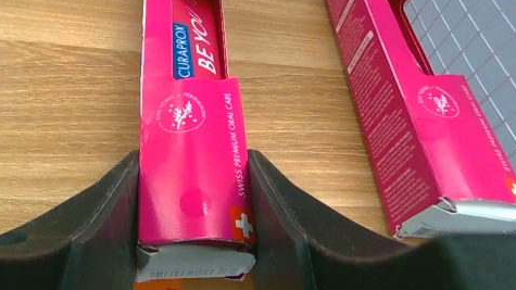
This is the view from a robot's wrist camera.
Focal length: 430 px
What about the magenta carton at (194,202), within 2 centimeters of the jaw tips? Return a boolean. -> False
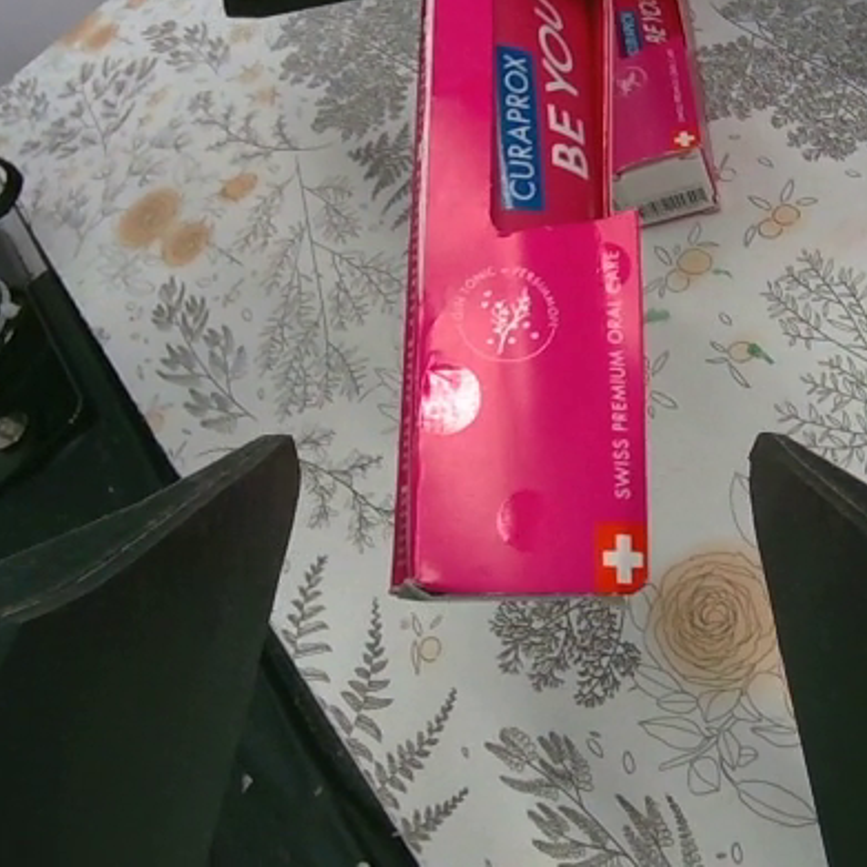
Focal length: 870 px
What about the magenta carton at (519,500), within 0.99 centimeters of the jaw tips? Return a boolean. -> False
